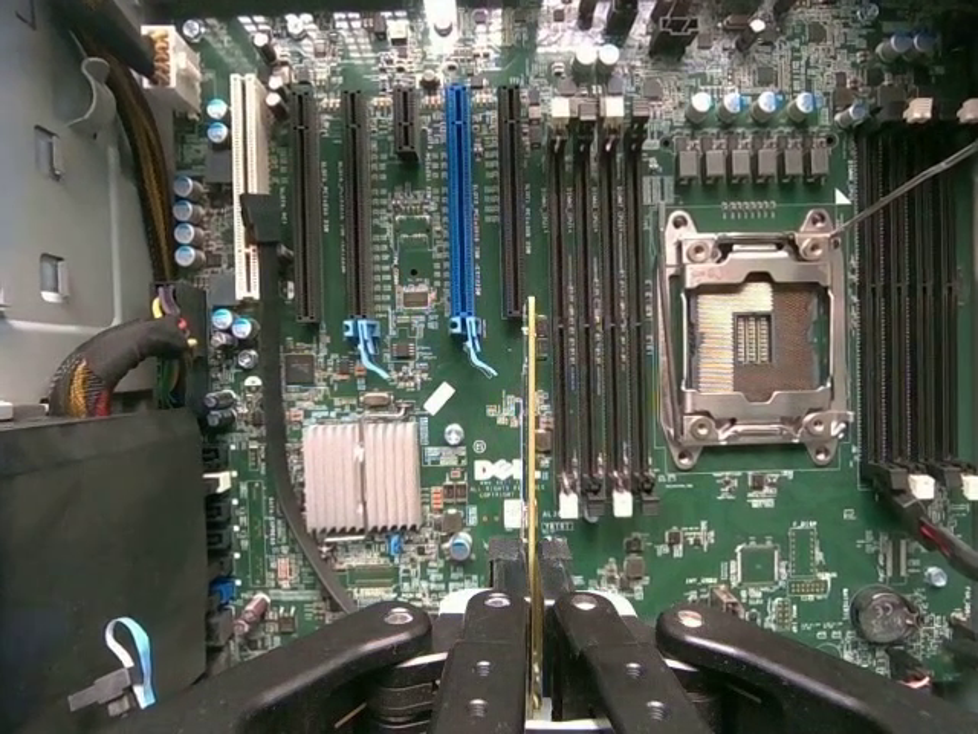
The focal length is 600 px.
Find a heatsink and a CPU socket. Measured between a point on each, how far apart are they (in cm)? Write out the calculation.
Heatsink: at (361, 465), depth ≈ 23.9 cm
CPU socket: at (752, 302), depth ≈ 24.2 cm
Offset across the image ≈ 17.0 cm
Depth offset = 24.2 - 23.9 = 0.3 cm
Straight-line distance = √(offset across the image² + depth offset²) = √(17.0² + 0.3²) = 17.0 cm
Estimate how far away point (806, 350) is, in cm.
24.3
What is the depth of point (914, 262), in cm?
24.2
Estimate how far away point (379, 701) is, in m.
0.094
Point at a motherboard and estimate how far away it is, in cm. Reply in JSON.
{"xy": [650, 168], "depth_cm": 24.4}
